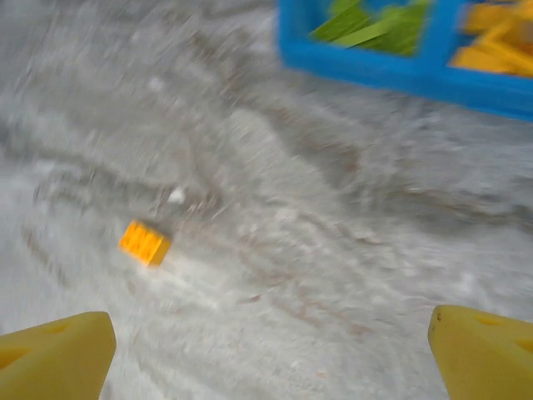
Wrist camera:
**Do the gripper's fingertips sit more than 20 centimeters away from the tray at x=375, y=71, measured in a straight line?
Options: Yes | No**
Yes

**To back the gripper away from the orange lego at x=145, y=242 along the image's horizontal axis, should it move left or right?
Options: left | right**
right

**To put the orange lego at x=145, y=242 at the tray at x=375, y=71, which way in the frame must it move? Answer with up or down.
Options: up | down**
up

